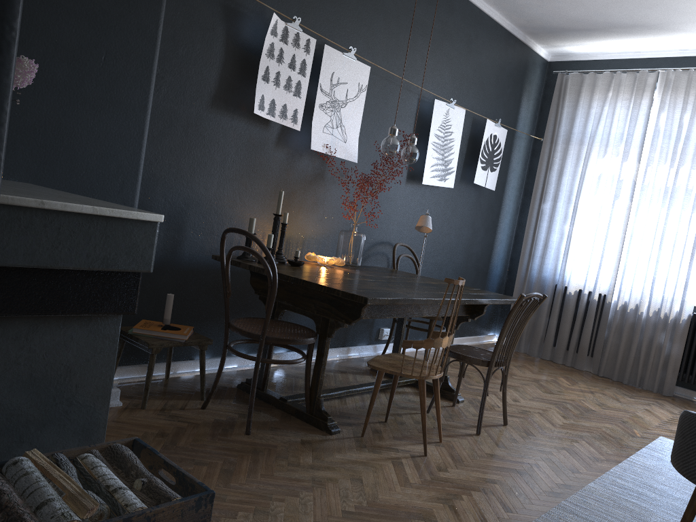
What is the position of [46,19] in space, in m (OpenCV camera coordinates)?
(-1.16, -0.97, 2.32)

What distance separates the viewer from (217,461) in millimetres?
2418

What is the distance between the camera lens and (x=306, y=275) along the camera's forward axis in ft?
10.0

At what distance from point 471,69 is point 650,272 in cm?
235

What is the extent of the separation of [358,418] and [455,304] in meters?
0.81

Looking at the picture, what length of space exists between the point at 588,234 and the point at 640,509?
345 centimetres

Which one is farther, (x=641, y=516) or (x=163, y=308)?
(x=163, y=308)

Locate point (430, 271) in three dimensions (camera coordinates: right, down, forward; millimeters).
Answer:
(719, 8, 5248)

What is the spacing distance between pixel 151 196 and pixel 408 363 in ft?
5.18

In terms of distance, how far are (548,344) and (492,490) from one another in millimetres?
3510

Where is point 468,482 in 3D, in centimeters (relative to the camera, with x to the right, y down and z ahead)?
(53, 93, 263)

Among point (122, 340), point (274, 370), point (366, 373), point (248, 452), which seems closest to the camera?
point (248, 452)

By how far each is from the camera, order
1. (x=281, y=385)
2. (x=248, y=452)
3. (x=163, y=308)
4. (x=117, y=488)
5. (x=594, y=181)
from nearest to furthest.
(x=117, y=488), (x=248, y=452), (x=163, y=308), (x=281, y=385), (x=594, y=181)

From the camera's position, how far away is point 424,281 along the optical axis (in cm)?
391

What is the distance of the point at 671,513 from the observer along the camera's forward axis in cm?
267

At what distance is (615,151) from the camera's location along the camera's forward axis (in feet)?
18.1

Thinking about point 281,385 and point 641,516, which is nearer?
point 641,516

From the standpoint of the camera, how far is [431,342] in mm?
2816

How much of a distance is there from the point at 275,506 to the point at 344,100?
2645 mm

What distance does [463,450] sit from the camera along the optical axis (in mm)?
3023

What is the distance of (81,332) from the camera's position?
1.67 meters

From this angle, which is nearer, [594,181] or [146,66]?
[146,66]

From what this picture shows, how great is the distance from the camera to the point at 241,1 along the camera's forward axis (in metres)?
3.31
